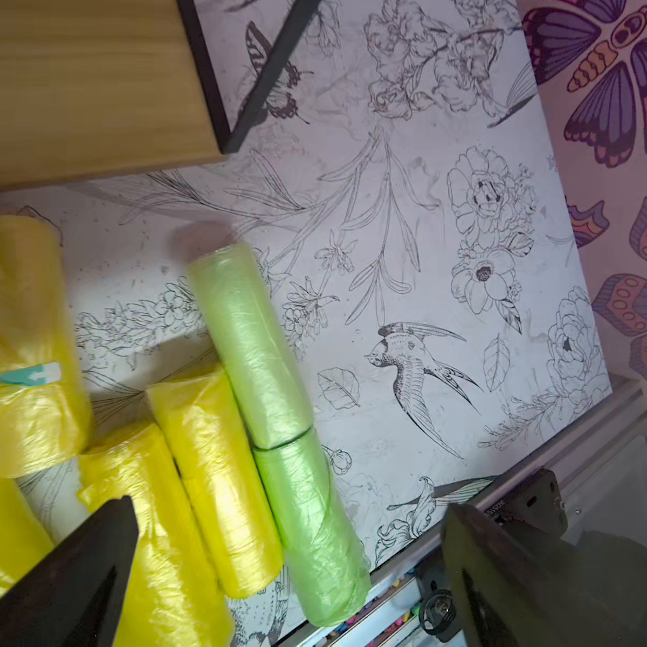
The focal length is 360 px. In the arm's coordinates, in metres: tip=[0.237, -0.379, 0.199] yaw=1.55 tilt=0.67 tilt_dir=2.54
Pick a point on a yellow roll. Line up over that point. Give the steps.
Yellow roll: pixel (195, 405)
Spot straight below the gripper: (197, 419)
Error right in the picture ~ -0.001 m
Error up in the picture ~ 0.008 m
Picture right, in the arm's axes = (cos(yaw), sin(yaw)) = (cos(1.55), sin(1.55)) = (0.021, 1.000)
Picture up, in the arm's axes = (-sin(yaw), cos(yaw)) = (-1.000, 0.021)
Move = error right * picture right + error up * picture up = -0.001 * (0.021, 1.000) + 0.008 * (-1.000, 0.021) = (-0.008, -0.001) m
New position = tip + move = (0.237, -0.379) + (-0.008, -0.001) = (0.229, -0.380) m
Length of the move = sqrt((-0.008)**2 + (-0.001)**2) = 0.008 m
Already lined up (within 0.02 m)? 0.008 < 0.02, so yes
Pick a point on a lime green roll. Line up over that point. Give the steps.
Lime green roll: pixel (231, 295)
Spot straight below the gripper: (197, 419)
Error right in the picture ~ 0.020 m
Error up in the picture ~ 0.075 m
Picture right, in the arm's axes = (cos(yaw), sin(yaw)) = (cos(1.55), sin(1.55)) = (0.021, 1.000)
Picture up, in the arm's axes = (-sin(yaw), cos(yaw)) = (-1.000, 0.021)
Move = error right * picture right + error up * picture up = 0.020 * (0.021, 1.000) + 0.075 * (-1.000, 0.021) = (-0.075, 0.022) m
New position = tip + move = (0.237, -0.379) + (-0.075, 0.022) = (0.162, -0.357) m
Length of the move = sqrt((-0.075)**2 + 0.022**2) = 0.078 m
Already lined up (within 0.02 m)? 0.078 >= 0.02, so no
